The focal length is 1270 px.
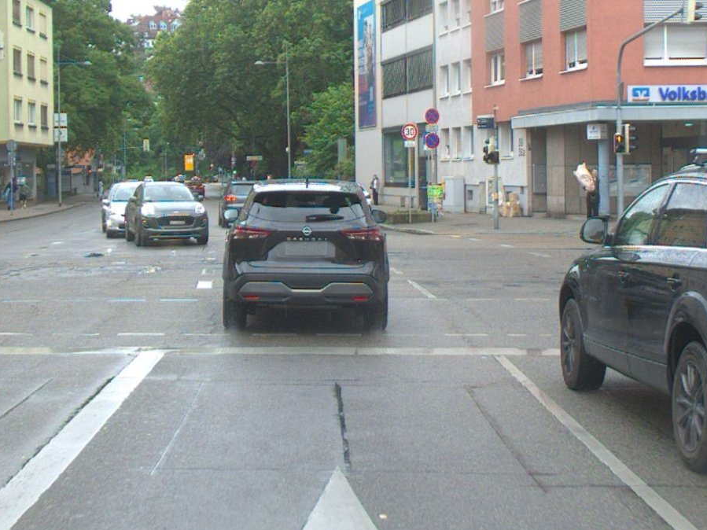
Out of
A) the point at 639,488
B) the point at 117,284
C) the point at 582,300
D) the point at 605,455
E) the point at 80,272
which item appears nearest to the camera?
the point at 639,488

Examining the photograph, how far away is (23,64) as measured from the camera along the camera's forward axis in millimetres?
76739

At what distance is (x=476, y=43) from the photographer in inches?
2063

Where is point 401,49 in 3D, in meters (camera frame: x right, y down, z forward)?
(2.47, -10.60, 65.36)

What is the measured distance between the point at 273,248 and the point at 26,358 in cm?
271

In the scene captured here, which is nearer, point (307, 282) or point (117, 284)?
point (307, 282)

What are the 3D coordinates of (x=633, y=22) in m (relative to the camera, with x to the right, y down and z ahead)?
(9.16, -7.57, 41.34)

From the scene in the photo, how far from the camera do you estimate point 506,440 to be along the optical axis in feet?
26.4

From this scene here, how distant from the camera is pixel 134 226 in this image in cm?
3267

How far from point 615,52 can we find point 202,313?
28.6m

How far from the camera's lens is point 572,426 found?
8597mm

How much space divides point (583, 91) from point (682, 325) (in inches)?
1396

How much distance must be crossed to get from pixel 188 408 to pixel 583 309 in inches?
124

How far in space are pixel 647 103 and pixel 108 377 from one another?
33.4 metres

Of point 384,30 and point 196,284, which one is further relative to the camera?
point 384,30

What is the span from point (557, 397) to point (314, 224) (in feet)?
13.1

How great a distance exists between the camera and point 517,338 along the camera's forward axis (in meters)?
13.4

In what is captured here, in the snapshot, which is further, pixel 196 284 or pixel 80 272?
pixel 80 272

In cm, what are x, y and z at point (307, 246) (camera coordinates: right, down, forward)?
(-48, -18, 1298)

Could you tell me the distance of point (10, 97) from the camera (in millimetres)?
72960

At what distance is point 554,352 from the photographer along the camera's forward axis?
12.6m

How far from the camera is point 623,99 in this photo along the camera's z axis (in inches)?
1634

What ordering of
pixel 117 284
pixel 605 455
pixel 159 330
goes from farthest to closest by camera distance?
pixel 117 284 > pixel 159 330 > pixel 605 455
